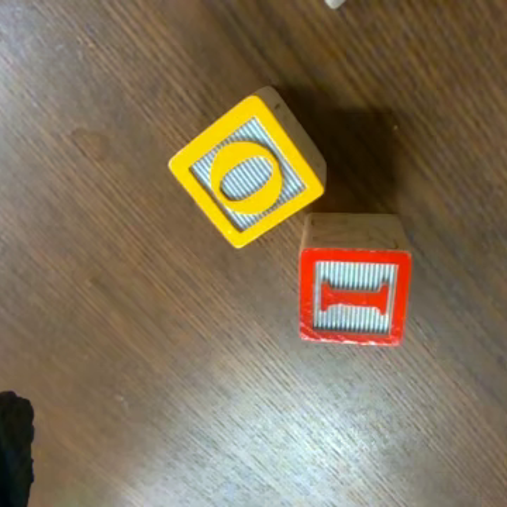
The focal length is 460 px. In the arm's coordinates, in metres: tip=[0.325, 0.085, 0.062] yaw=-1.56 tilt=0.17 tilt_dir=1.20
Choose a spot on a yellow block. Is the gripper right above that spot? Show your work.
Yellow block: pixel (258, 134)
Where the gripper would land: (287, 272)
Offset right in the picture ≈ -0.005 m
Offset up in the picture ≈ 0.051 m
Picture right, in the arm's axes = (cos(yaw), sin(yaw)) = (cos(-1.56), sin(-1.56)) = (0.011, -1.000)
Picture up, in the arm's axes = (-sin(yaw), cos(yaw)) = (1.000, 0.011)
Move = offset right * picture right + offset up * picture up = -0.005 * (0.011, -1.000) + 0.051 * (1.000, 0.011) = (0.051, 0.006) m
Target = tip + move = (0.325, 0.085) + (0.051, 0.006) = (0.376, 0.091) m
Distance to move = sqrt(0.051^2 + 0.006^2) = 0.051 m
Lined up (within 0.02 m)? 0.051 >= 0.02, so no
